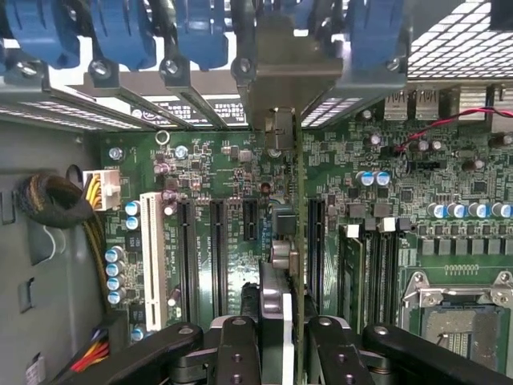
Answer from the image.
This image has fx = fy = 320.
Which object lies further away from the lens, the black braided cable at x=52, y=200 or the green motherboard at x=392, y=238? The green motherboard is farther.
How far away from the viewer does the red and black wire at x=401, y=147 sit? The camera is 0.174 metres from the red and black wire at x=401, y=147.
